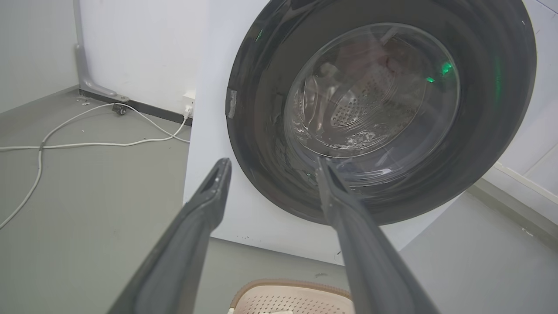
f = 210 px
Estimate depth: pixel (x=95, y=196). (Unit: centimeters) Answer in JSON. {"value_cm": 62.7}
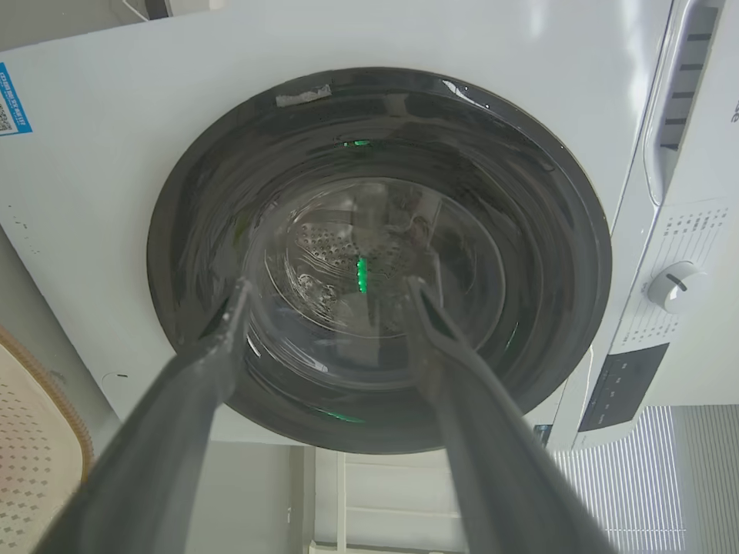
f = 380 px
Estimate depth: pixel (x=392, y=397). (Unit: centimeters) Answer in JSON. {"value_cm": 52.0}
